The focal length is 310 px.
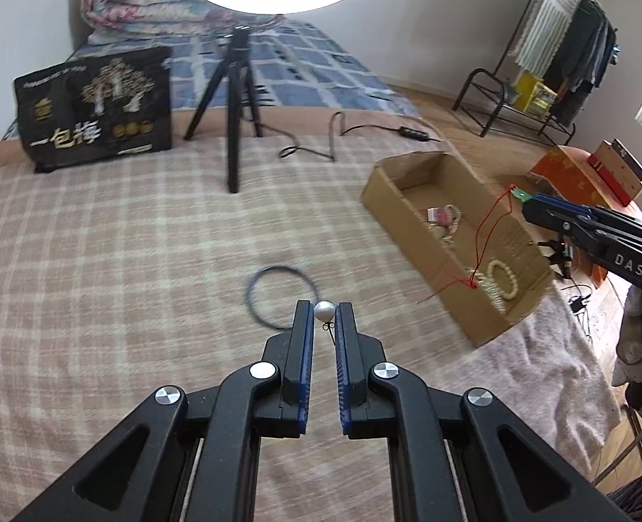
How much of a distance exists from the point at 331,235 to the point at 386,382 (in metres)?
0.285

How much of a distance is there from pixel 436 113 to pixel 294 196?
64.74 inches

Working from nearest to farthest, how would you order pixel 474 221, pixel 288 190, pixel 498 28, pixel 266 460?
pixel 266 460 → pixel 288 190 → pixel 474 221 → pixel 498 28

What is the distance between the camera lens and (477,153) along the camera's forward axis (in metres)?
1.422

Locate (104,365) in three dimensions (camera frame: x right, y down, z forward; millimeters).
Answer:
(-183, 94, 203)

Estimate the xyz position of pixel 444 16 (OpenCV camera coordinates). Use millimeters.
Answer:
(779, -1490, 1332)

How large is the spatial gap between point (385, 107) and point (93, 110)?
629 mm

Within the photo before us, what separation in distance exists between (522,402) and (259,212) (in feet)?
1.284

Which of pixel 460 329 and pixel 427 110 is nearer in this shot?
pixel 460 329

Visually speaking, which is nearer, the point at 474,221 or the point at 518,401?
the point at 518,401

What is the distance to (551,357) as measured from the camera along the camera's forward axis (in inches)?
12.79

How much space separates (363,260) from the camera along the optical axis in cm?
34.6

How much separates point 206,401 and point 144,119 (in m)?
0.387

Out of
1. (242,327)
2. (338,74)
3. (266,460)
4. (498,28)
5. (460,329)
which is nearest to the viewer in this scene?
(266,460)

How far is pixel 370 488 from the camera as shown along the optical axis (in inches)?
8.05

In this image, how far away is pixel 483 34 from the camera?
147.6 cm

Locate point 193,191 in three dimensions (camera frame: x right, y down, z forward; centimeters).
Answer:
(-15.6, -8.2, 34.3)

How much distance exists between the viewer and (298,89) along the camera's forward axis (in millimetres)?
616

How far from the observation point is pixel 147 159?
0.352 m

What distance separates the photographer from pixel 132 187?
1.050 ft

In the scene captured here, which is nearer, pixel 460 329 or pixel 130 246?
pixel 130 246

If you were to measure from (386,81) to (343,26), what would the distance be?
1.669ft

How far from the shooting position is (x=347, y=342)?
9.9 centimetres
